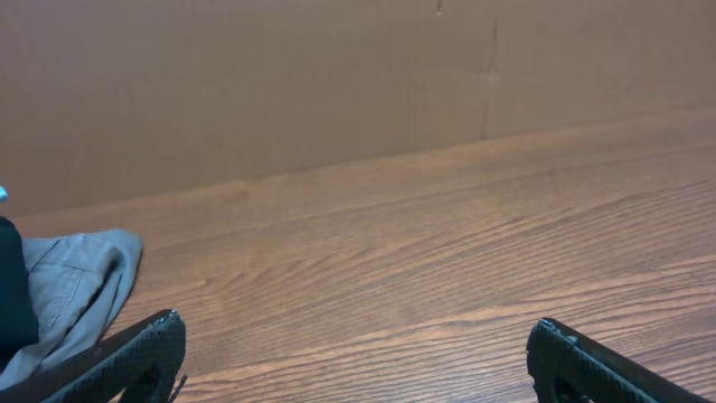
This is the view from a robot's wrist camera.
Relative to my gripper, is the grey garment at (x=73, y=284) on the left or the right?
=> From what I can see, left.
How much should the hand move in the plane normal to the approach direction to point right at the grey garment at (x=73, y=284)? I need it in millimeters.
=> Move the gripper 265 mm left and 143 mm down.
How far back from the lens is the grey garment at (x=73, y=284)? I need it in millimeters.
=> Maybe 334 mm.
